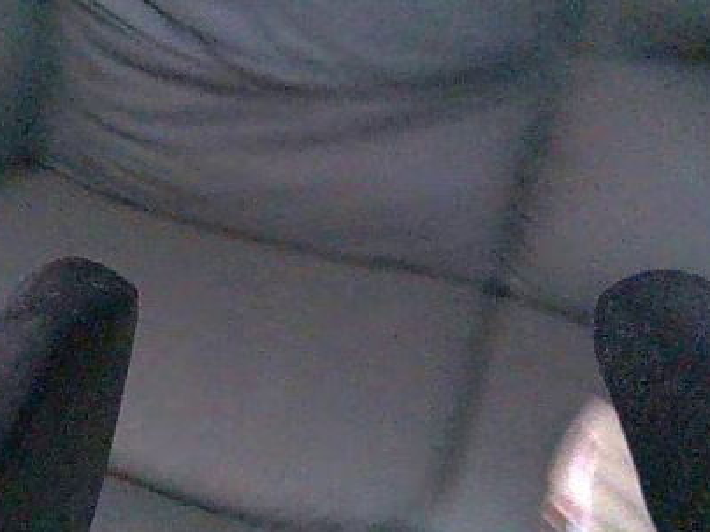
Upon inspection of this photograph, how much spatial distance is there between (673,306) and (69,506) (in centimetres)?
7.4

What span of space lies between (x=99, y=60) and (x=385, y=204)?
0.998ft

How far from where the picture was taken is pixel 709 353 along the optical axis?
0.080 meters

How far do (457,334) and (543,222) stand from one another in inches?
5.45

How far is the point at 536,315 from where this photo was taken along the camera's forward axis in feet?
2.154

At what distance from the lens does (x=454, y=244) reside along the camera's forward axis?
662mm

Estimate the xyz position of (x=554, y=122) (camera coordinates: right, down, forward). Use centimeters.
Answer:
(17.9, -13.0, 65.2)

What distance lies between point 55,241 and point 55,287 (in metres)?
0.592

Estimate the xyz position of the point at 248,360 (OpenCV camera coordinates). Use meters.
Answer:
(-0.081, 0.072, 0.539)

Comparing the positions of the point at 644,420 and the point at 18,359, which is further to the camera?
the point at 644,420

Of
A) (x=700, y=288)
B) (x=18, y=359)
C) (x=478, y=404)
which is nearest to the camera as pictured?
(x=18, y=359)

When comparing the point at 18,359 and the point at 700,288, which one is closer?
the point at 18,359

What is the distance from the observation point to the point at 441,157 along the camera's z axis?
25.37 inches

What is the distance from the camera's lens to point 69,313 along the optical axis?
0.082 meters

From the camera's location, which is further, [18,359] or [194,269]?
[194,269]

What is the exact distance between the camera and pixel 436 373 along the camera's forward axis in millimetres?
567

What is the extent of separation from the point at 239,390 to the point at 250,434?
0.041 metres

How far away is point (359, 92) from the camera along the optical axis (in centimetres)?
62.5

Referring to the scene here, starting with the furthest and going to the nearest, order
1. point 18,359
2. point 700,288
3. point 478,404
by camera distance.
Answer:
point 478,404 → point 700,288 → point 18,359

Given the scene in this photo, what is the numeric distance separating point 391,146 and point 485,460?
284 mm

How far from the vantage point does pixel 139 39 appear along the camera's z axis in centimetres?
64.1

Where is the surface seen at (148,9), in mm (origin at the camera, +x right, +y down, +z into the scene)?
(-186, -231, 630)

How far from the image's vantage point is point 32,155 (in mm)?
740
